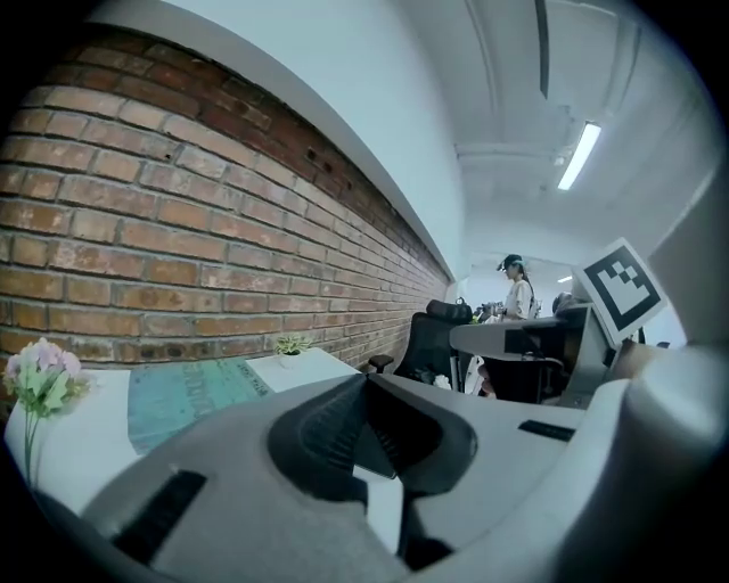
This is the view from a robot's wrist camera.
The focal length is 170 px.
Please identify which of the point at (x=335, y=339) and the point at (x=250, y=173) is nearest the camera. The point at (x=250, y=173)
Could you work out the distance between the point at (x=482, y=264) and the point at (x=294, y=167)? 163.3 inches
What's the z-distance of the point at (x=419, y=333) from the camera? 48.2 inches
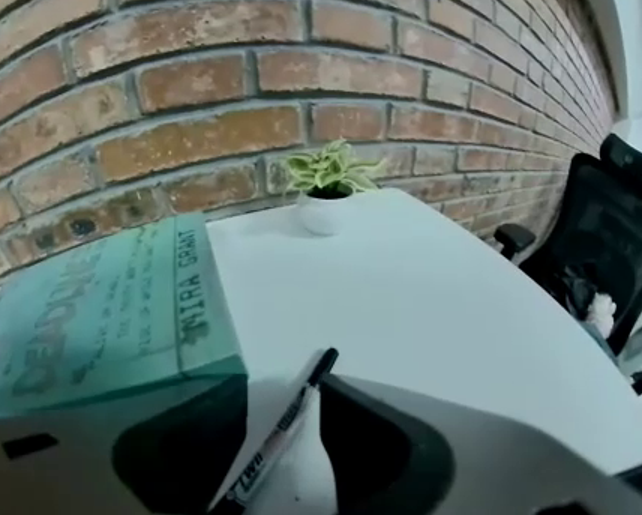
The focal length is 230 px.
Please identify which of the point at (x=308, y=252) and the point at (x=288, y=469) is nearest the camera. The point at (x=288, y=469)
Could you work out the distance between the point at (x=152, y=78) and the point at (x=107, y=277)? 7.5 inches
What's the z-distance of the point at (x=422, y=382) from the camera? 4.8 inches
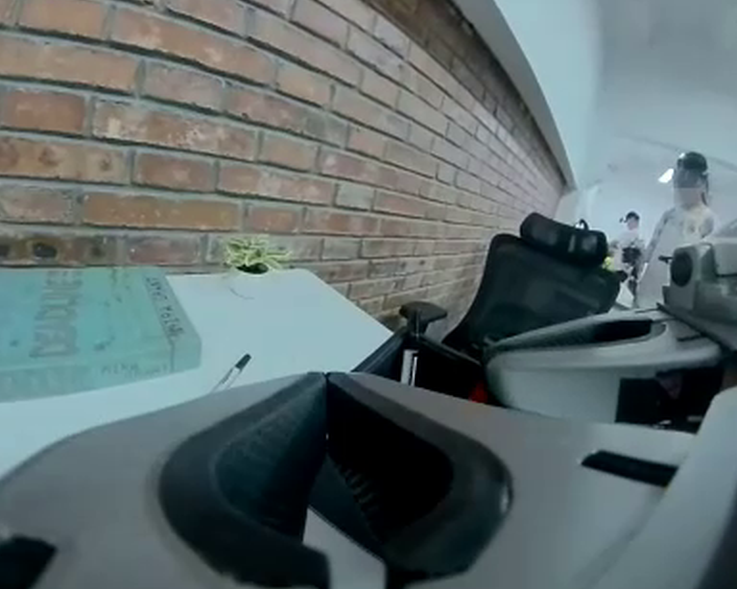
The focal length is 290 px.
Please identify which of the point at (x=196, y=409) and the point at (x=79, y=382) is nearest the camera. The point at (x=196, y=409)
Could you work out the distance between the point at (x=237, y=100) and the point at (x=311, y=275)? 13.3 inches
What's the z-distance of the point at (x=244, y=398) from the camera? 3.4 inches
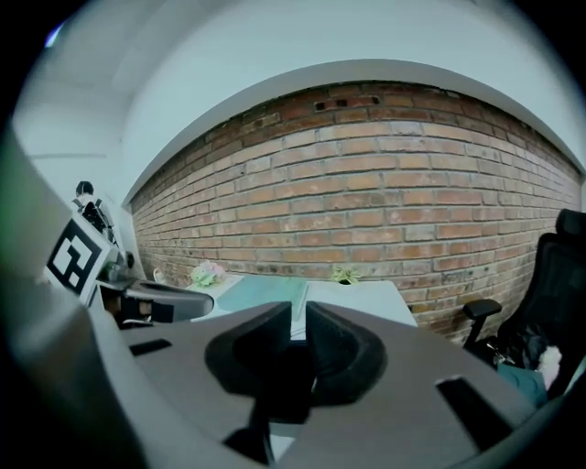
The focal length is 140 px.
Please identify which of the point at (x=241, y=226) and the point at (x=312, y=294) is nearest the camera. The point at (x=312, y=294)
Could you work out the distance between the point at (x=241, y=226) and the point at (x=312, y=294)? 15.2 inches
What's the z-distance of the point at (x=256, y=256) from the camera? 21.9 inches
